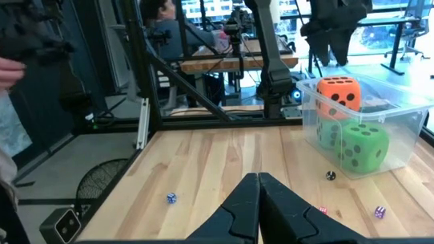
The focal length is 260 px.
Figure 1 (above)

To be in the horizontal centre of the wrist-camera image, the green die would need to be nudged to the left.
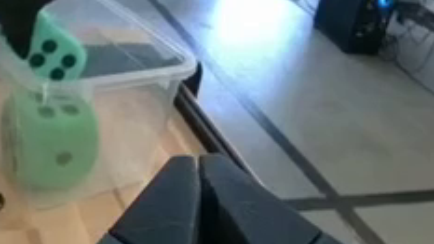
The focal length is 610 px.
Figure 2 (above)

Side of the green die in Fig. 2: left.
